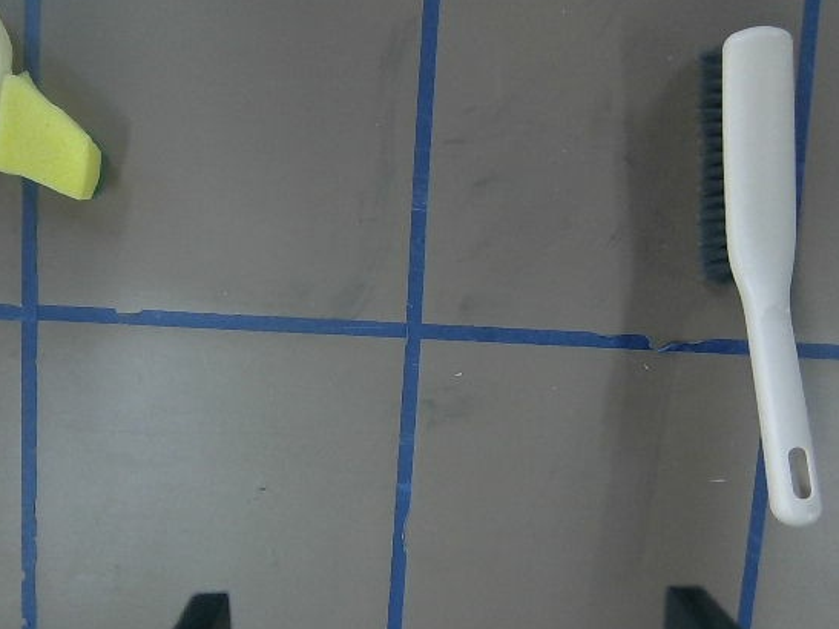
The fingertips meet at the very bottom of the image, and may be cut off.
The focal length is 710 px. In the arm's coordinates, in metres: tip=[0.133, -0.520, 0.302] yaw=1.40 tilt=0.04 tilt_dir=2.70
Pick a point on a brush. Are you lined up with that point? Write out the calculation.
Brush: pixel (758, 243)
Spot straight below the gripper: (406, 413)
Gap right in the picture ≈ 0.199 m
Gap up in the picture ≈ 0.101 m
Picture right, in the arm's axes = (cos(yaw), sin(yaw)) = (cos(1.40), sin(1.40)) = (0.170, 0.985)
Picture up, in the arm's axes = (-sin(yaw), cos(yaw)) = (-0.985, 0.170)
Move = gap right × picture right + gap up × picture up = 0.199 × (0.170, 0.985) + 0.101 × (-0.985, 0.170) = (-0.066, 0.213) m
New position = tip + move = (0.133, -0.520) + (-0.066, 0.213) = (0.067, -0.307) m
Length of the move = √((-0.066)² + 0.213²) = 0.223 m
Lined up (within 0.02 m)? 0.223 ≥ 0.02, so no
